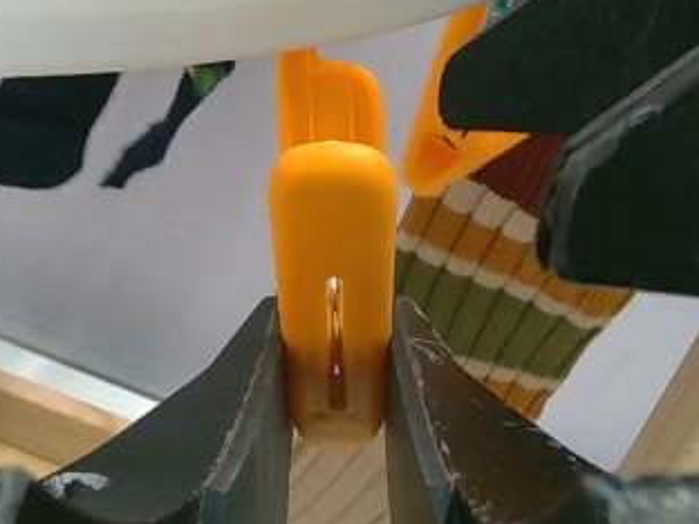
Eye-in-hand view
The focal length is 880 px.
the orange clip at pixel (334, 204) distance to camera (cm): 11.2
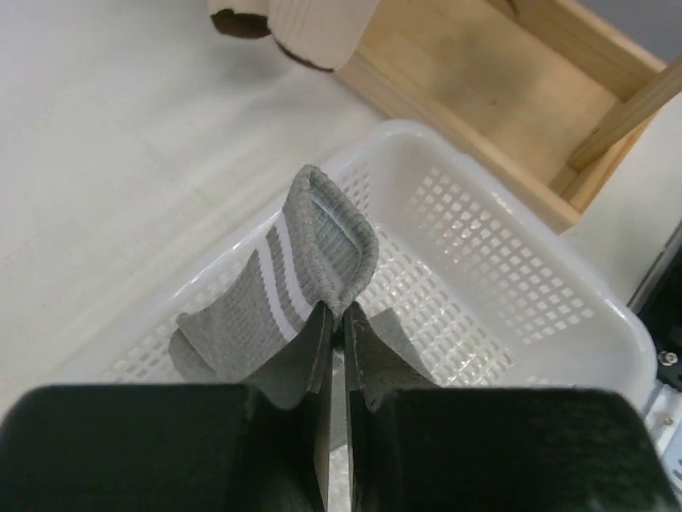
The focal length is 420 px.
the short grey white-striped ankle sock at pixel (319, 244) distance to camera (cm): 15.5
